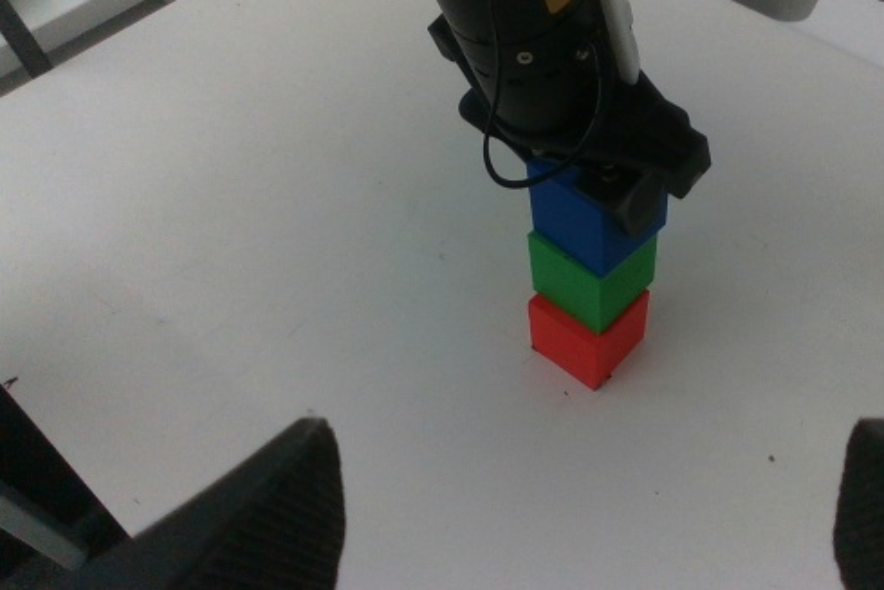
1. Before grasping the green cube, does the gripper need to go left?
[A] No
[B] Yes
[A]
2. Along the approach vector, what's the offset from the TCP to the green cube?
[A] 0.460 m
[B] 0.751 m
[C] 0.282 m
[C]
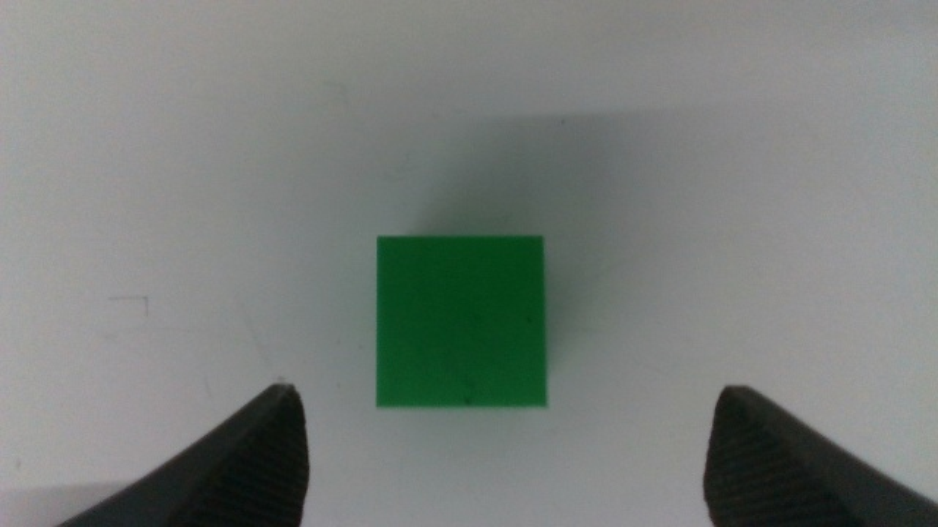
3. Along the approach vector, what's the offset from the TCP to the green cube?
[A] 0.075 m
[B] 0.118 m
[A]
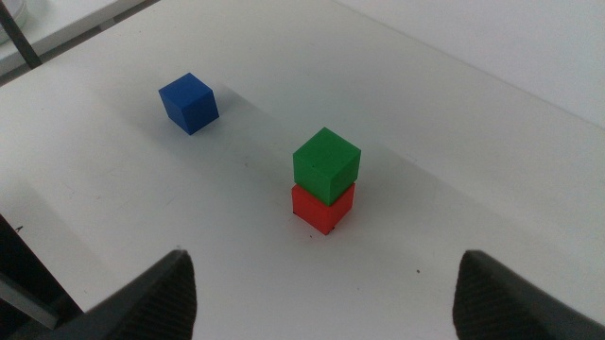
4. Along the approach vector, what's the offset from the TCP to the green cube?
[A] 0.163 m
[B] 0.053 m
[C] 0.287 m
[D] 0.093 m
[C]
